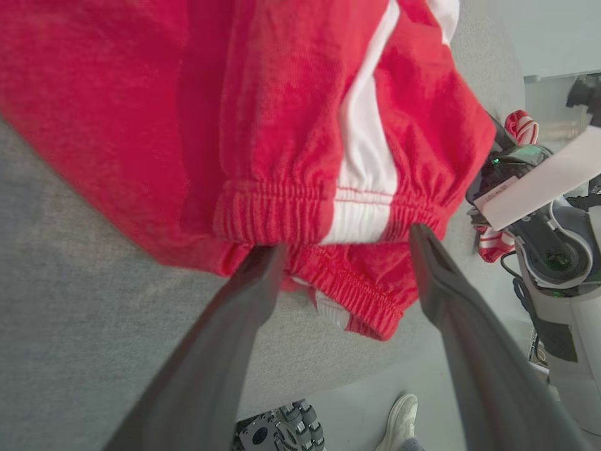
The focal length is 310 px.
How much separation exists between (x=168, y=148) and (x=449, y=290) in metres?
0.107

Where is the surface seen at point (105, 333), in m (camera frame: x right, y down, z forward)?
(-0.077, 0.043, 0.131)

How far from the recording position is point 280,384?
0.204 m

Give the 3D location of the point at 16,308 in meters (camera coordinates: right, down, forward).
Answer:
(-0.096, 0.028, 0.112)

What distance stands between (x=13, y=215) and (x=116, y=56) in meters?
0.062

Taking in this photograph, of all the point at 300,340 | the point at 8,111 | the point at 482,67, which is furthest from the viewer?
the point at 482,67

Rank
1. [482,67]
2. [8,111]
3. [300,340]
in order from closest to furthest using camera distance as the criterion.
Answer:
[8,111] → [300,340] → [482,67]

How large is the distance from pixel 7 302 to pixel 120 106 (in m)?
0.076

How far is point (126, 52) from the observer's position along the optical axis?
109 millimetres

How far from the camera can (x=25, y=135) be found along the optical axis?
0.103m

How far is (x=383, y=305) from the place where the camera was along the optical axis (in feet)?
0.472

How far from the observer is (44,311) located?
117 millimetres

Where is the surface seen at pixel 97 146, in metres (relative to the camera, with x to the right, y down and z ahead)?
(-0.068, -0.027, 0.110)

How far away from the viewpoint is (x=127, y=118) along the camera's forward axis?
111 mm

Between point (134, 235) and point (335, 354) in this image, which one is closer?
point (134, 235)

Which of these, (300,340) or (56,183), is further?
(300,340)

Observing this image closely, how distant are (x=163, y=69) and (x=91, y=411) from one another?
138mm

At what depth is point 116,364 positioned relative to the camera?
136 mm

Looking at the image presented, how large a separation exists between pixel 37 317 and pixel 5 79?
7.8 centimetres

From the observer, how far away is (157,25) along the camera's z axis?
0.109 meters

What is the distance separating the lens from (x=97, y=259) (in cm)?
12.4
